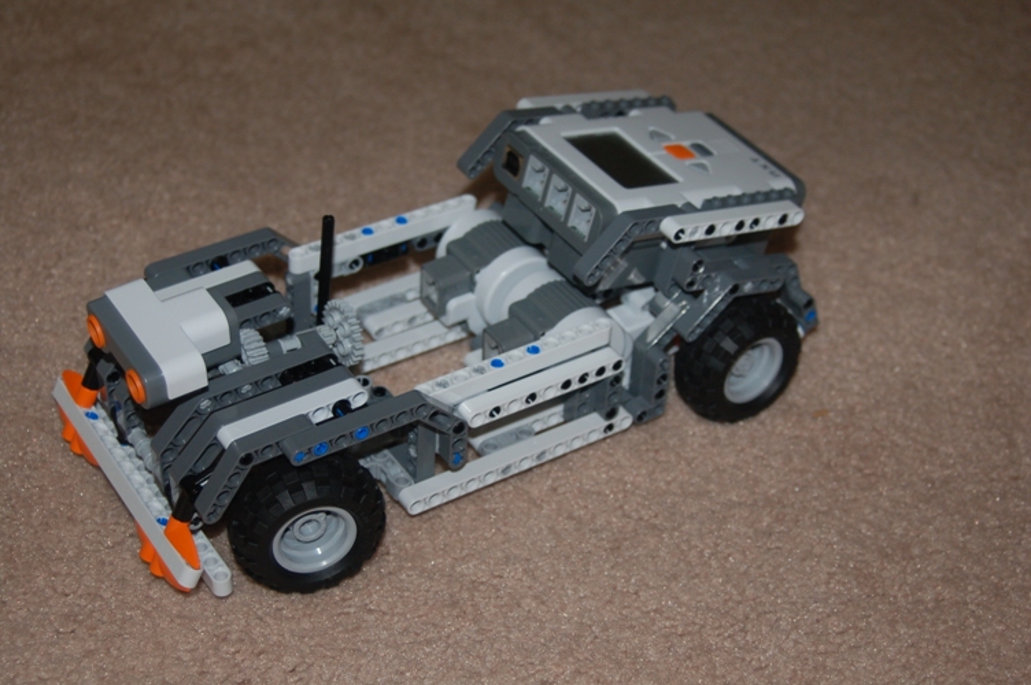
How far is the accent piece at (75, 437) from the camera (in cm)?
64.9
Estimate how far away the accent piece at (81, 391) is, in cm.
65.2
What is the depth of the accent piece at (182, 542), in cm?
59.2
